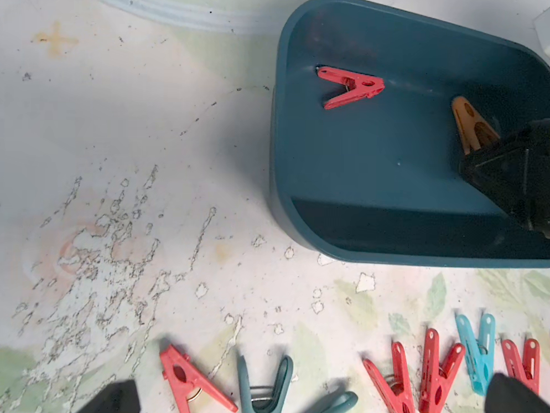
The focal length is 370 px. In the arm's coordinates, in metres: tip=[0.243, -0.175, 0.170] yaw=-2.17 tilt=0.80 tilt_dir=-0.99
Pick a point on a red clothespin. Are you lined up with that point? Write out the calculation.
Red clothespin: at (181, 373)
Where the gripper would land if it went straight down: (220, 320)
Offset right in the image: about -0.022 m
Offset up in the image: about -0.027 m
Image right, in the arm's axes = (cos(yaw), sin(yaw)) = (cos(-2.17), sin(-2.17)) = (-0.564, -0.826)
Image up, in the arm's axes = (-sin(yaw), cos(yaw)) = (0.826, -0.564)
Move = offset right * image right + offset up * image up = -0.022 * (-0.564, -0.826) + (-0.027) * (0.826, -0.564) = (-0.010, 0.033) m
New position = tip + move = (0.243, -0.175) + (-0.010, 0.033) = (0.233, -0.142) m
Length of the move = sqrt((-0.010)^2 + 0.033^2) = 0.034 m
Lined up (within 0.02 m)? 0.034 >= 0.02, so no
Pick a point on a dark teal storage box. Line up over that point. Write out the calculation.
Dark teal storage box: at (373, 197)
Where the gripper would land if it went straight down: (220, 320)
Offset right in the image: about 0.113 m
Offset up in the image: about 0.081 m
Image right, in the arm's axes = (cos(yaw), sin(yaw)) = (cos(-2.17), sin(-2.17)) = (-0.564, -0.826)
Image up, in the arm's axes = (-sin(yaw), cos(yaw)) = (0.826, -0.564)
Move = offset right * image right + offset up * image up = 0.113 * (-0.564, -0.826) + 0.081 * (0.826, -0.564) = (0.003, -0.139) m
New position = tip + move = (0.243, -0.175) + (0.003, -0.139) = (0.246, -0.314) m
Length of the move = sqrt(0.003^2 + (-0.139)^2) = 0.139 m
Lined up already (within 0.02 m)? 0.139 >= 0.02, so no
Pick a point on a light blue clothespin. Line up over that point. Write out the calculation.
Light blue clothespin: at (480, 347)
Where the gripper would land if it went straight down: (220, 320)
Offset right in the image: about 0.204 m
Offset up in the image: about -0.027 m
Image right, in the arm's axes = (cos(yaw), sin(yaw)) = (cos(-2.17), sin(-2.17)) = (-0.564, -0.826)
Image up, in the arm's axes = (-sin(yaw), cos(yaw)) = (0.826, -0.564)
Move = offset right * image right + offset up * image up = 0.204 * (-0.564, -0.826) + (-0.027) * (0.826, -0.564) = (-0.137, -0.153) m
New position = tip + move = (0.243, -0.175) + (-0.137, -0.153) = (0.106, -0.328) m
Length of the move = sqrt((-0.137)^2 + (-0.153)^2) = 0.205 m
Lined up already (within 0.02 m)? 0.205 >= 0.02, so no
